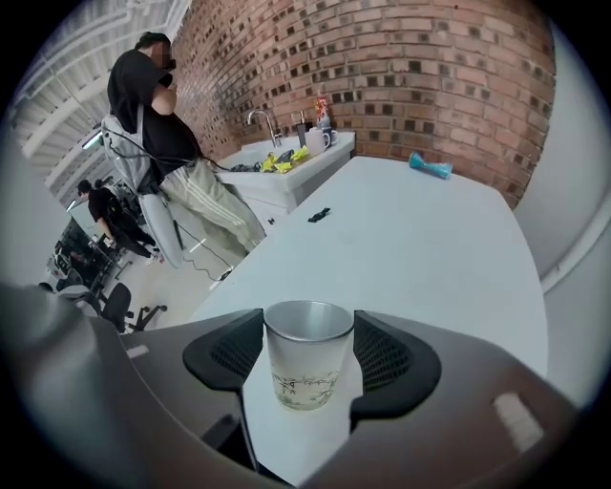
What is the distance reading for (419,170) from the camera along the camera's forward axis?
38.2 centimetres

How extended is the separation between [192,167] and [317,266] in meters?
0.703

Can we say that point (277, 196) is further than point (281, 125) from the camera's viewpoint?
No

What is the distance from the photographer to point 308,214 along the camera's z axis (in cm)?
32.4

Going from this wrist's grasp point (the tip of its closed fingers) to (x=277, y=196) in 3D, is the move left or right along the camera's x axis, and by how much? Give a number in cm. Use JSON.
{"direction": "left", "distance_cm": 10.2}

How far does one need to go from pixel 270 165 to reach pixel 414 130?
0.607 m

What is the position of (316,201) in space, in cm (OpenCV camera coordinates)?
(2.2, -10.0, 35.3)

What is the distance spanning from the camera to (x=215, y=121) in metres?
1.052

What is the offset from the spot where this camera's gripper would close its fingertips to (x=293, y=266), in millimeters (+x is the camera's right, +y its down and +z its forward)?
(-16, -11, 130)

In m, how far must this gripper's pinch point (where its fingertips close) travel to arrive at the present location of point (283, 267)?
0.137

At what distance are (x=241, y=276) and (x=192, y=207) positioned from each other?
64.3 centimetres

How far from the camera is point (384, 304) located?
0.554 ft

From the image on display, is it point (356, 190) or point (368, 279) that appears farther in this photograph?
point (356, 190)

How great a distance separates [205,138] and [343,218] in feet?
6.953

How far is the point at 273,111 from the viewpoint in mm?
711

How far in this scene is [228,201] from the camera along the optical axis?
65.1 centimetres

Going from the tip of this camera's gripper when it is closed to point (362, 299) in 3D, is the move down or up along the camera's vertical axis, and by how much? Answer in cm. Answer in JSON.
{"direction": "down", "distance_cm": 2.4}

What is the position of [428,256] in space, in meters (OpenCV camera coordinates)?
(0.199, 0.024, 0.197)

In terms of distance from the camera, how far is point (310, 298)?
0.637ft

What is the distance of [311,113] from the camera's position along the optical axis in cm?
61.2

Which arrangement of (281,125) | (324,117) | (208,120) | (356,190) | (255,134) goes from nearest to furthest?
(356,190)
(324,117)
(281,125)
(255,134)
(208,120)

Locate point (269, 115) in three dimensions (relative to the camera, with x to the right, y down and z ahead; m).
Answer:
(-0.246, -0.825, 0.746)

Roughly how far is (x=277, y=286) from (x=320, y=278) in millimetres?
68

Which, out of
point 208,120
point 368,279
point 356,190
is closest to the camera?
point 368,279

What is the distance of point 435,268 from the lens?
18.0cm

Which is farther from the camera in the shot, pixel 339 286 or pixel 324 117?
pixel 324 117

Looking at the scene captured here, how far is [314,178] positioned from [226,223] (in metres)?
0.524
